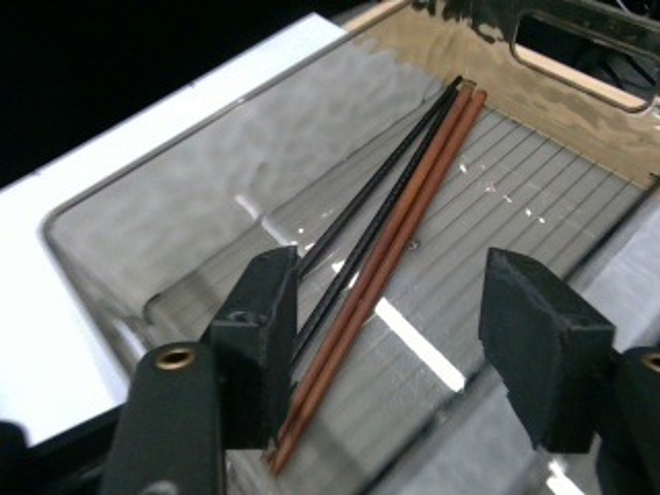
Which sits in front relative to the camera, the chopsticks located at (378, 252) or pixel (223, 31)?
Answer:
Looks like the chopsticks located at (378, 252).
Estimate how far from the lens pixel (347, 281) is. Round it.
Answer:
Close to 23 cm.
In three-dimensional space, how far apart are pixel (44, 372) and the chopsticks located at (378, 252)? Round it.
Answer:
roughly 18 cm
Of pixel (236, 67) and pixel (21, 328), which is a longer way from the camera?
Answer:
Farther: pixel (236, 67)
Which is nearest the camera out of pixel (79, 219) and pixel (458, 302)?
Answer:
Pixel (79, 219) is closest.
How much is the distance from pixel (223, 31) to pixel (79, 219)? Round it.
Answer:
About 27 cm.
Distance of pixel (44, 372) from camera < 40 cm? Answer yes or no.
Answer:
yes
